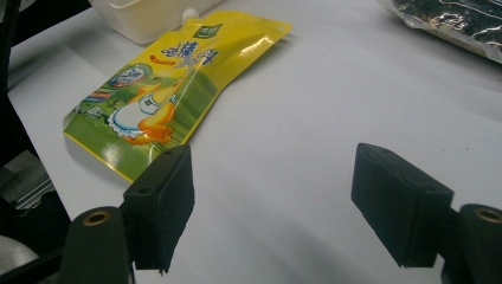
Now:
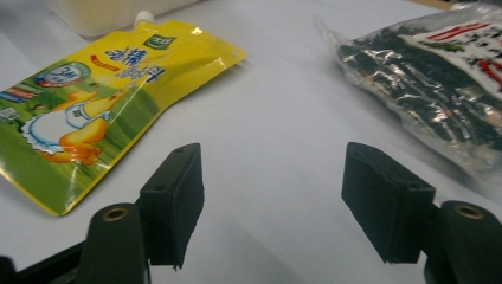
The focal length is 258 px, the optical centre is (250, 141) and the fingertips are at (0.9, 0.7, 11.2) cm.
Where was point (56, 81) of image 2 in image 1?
[126, 81]
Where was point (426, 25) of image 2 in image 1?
out of view
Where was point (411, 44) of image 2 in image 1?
out of view
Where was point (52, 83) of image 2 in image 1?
[123, 83]
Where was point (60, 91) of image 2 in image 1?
[131, 88]
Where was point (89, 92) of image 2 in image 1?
[154, 85]
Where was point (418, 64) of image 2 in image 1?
out of view
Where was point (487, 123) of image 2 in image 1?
out of view
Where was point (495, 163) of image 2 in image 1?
out of view
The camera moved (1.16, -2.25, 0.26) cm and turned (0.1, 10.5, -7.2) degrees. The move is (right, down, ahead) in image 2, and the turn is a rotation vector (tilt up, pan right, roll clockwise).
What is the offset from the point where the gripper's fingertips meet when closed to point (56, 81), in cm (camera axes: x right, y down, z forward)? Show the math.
In image 1: (126, 81)
Lens distortion: small
Corrected for the turn = (126, 81) rotated by (-0.1, -10.5, 7.2) degrees = (72, 55)
Disparity in y = 55 − 81 = -26 px
Pixels from centre = 55 − 141 = -86 px
Depth = (focal length × move down − pixels from centre × move ahead) / disparity = (258 × (-2.25) − (-86) × 0.26) / (-26) = (-580.5 − (-22.36)) / (-26) = -558.14 / (-26) = 21.5 cm
Right of the camera ≈ -16.4 cm
Down from the camera ≈ -5.1 cm
From the fingertips = (right, down, depth) − fingertips = (-16.4, -5.1, 21.5) − (0.9, 0.7, 11.2) = (-17.3, -5.8, 10.3) cm
Would the fingertips close on that exact spot? no
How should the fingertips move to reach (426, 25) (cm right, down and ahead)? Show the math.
In image 1: out of view, so can't triangulate
Estimated depth ≈ 26.0 cm
Right of the camera ≈ 17.9 cm
Down from the camera ≈ -11.9 cm
From the fingertips = (right, down, depth) − fingertips = (17.9, -11.9, 26.0) − (0.9, 0.7, 11.2) = (17.0, -12.6, 14.8) cm
Would the fingertips close on that exact spot? no
